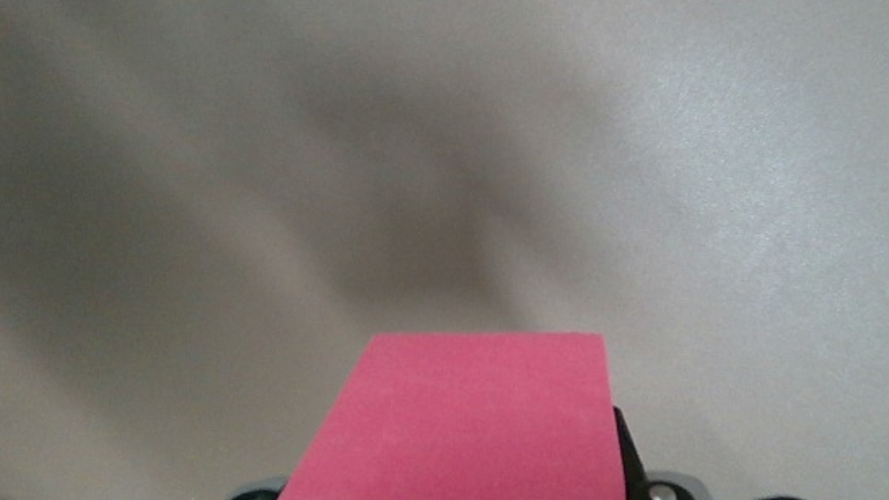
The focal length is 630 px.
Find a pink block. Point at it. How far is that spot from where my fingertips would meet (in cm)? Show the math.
Where the fingertips would meet: at (481, 432), depth ≈ 16.4 cm
Pink block: at (459, 469), depth ≈ 12.1 cm
Forward = object depth - fingertip depth = 12.1 - 16.4 = -4.3 cm
Right of the fingertips ≈ -0.1 cm
Down from the fingertips ≈ -0.8 cm
Distance = √(forward² + right² + down²) = √((-4.3)² + (-0.1)² + (-0.8)²) = 4.4 cm
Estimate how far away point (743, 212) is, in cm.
25.5
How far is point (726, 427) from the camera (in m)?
0.271
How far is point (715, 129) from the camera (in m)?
0.250
